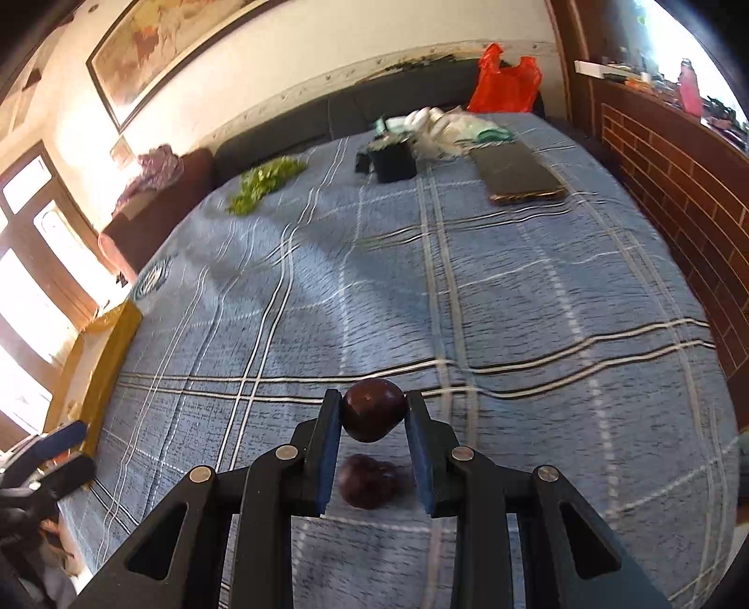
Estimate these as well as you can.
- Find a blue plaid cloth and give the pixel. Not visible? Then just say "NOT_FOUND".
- (x=422, y=291)
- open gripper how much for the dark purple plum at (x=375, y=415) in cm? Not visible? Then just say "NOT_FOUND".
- About 2.8 centimeters.
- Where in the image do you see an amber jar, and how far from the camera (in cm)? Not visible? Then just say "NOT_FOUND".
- NOT_FOUND
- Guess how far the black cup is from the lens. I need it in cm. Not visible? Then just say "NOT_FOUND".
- About 31.2 centimeters.
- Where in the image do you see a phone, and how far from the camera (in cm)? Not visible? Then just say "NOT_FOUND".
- (x=517, y=176), 24.0 centimeters
